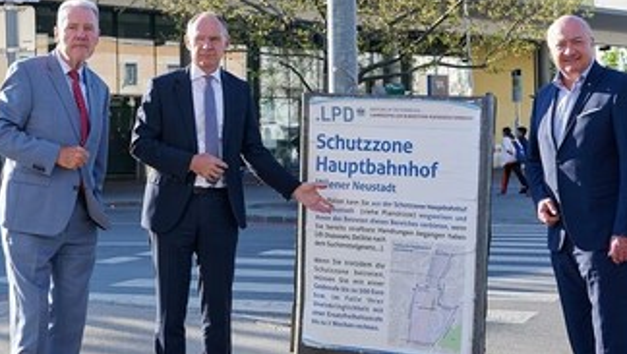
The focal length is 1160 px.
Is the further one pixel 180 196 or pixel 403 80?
pixel 403 80

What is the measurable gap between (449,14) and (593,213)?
58.6ft

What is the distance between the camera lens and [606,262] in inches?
214

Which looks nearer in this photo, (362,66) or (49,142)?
(49,142)

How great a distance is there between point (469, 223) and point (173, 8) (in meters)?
17.8

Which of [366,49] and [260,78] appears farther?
[260,78]

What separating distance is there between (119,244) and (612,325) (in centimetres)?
1147

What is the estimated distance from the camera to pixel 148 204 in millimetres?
6074

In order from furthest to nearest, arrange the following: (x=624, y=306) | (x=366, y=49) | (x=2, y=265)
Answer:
(x=366, y=49)
(x=2, y=265)
(x=624, y=306)

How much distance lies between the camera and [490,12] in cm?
2326

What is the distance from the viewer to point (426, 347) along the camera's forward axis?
6.03m

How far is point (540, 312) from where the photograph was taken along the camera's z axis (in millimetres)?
9963

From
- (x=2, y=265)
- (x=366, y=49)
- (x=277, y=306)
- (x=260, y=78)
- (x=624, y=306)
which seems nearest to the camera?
(x=624, y=306)

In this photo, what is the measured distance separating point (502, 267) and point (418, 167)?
7666 mm

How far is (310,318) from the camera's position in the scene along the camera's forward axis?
249 inches

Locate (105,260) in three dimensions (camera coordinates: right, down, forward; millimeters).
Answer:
(-2466, 982, 13968)

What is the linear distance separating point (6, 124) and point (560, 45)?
272 centimetres

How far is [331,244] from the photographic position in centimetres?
622

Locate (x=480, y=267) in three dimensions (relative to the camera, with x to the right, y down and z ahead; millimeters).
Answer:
(847, 460, 5888)

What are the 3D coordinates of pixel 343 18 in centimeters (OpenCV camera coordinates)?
(17, -91, 662)

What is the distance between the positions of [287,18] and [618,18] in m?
26.9

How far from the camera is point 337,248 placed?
6.21m

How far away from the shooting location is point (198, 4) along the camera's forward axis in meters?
22.8
